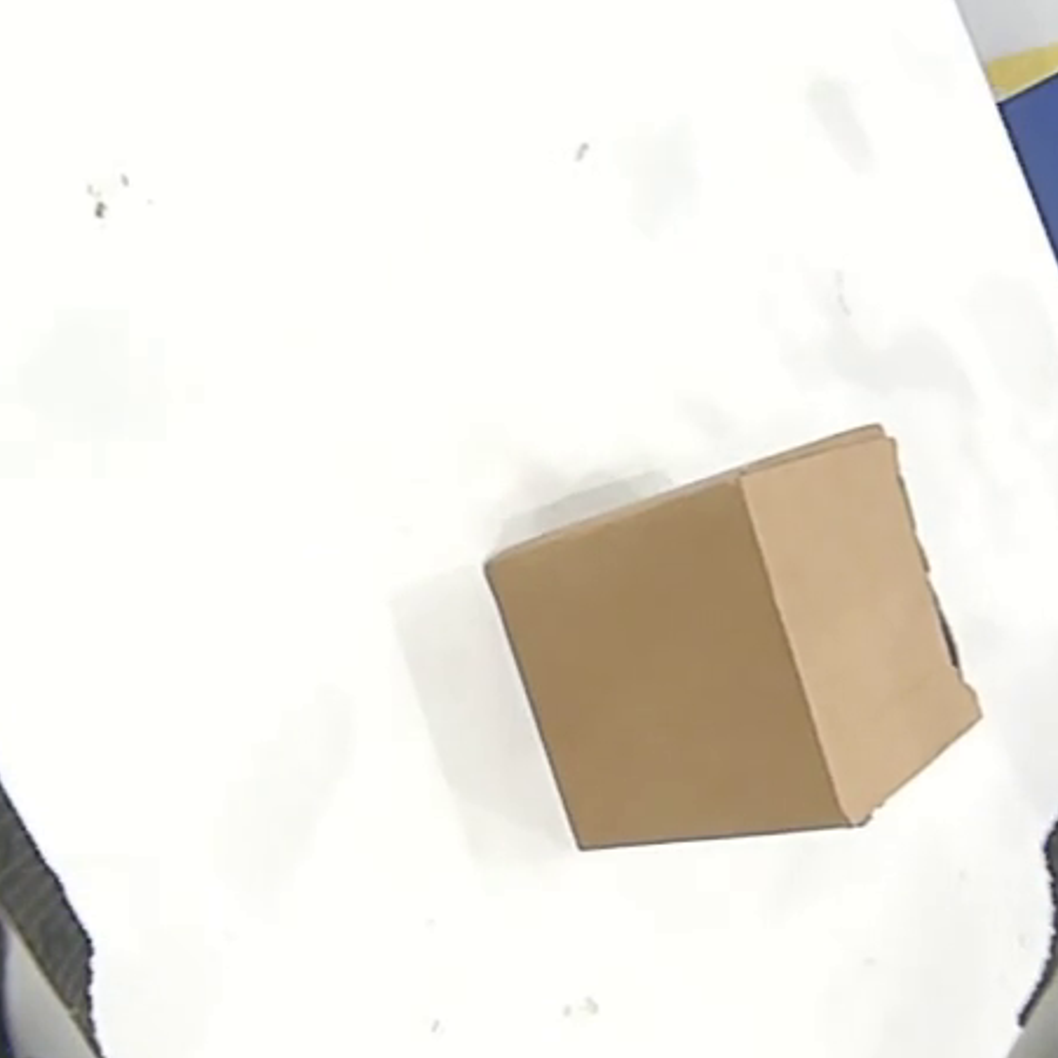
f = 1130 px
Input: gripper aperture needed for the carton (metres)? Reply in plain English.
Output: The span of the carton from edge to edge is 0.11 metres.
Input: Camera distance of the carton (metres)? Reply in plain English.
Output: The carton appears at a camera distance of 0.27 metres.
